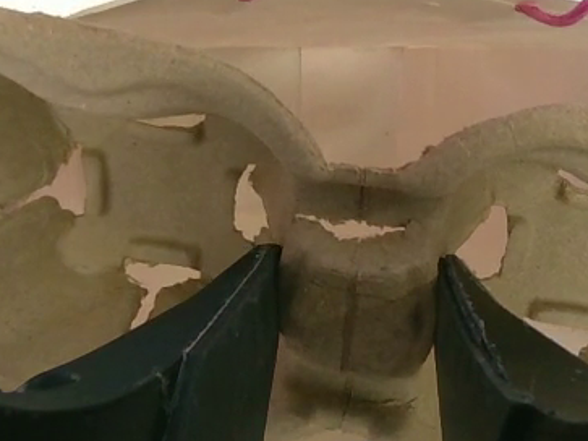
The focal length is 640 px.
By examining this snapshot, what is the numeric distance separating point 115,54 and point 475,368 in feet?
0.27

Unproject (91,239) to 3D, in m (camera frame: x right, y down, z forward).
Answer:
(-0.049, 0.004, 0.165)

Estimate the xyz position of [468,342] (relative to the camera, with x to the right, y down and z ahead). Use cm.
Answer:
(2.5, 1.7, 8.9)

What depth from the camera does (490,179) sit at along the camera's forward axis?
131 millimetres

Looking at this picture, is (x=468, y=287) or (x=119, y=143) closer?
(x=468, y=287)

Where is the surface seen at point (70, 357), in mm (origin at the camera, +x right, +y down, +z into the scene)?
(-53, 33, 162)

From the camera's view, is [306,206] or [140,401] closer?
[140,401]

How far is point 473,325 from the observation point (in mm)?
95

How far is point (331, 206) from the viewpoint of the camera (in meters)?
0.12

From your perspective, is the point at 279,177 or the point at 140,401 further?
the point at 279,177

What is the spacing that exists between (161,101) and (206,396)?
0.06 metres

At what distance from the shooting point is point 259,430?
0.405 feet

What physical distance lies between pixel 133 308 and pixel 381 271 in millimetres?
76

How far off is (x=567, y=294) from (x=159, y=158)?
4.05 inches

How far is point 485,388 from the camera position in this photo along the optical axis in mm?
71

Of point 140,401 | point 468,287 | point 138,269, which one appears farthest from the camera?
point 138,269

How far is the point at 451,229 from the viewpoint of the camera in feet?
0.43

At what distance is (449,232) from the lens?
13.1cm

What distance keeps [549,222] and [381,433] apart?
64 millimetres

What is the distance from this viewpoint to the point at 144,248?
16.4 centimetres

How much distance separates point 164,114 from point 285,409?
7.7 centimetres

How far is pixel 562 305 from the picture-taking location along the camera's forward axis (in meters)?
0.15

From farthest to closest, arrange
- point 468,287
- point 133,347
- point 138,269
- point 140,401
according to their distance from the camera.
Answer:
point 138,269
point 468,287
point 133,347
point 140,401
